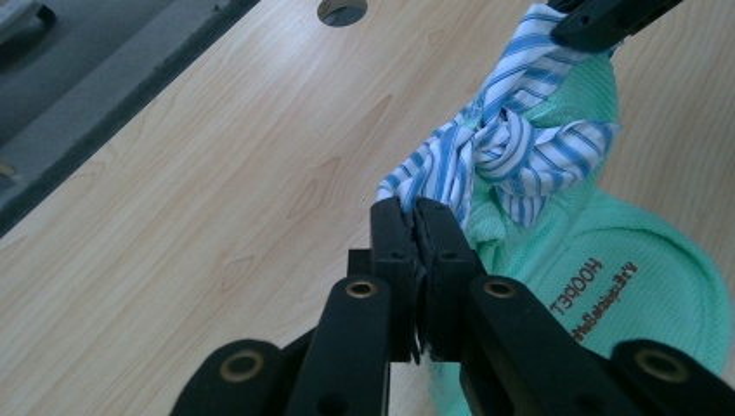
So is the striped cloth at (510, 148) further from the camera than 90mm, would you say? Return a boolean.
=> True
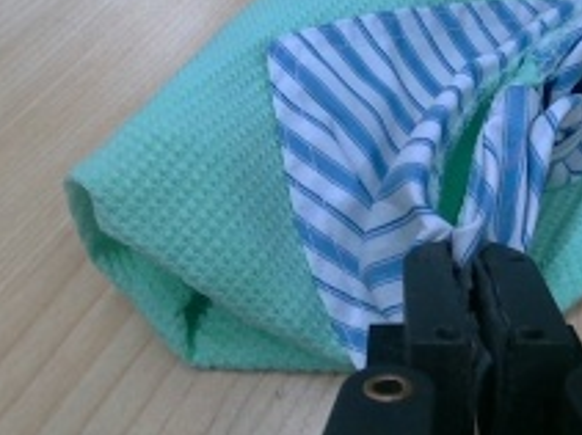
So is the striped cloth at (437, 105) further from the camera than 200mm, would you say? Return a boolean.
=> False
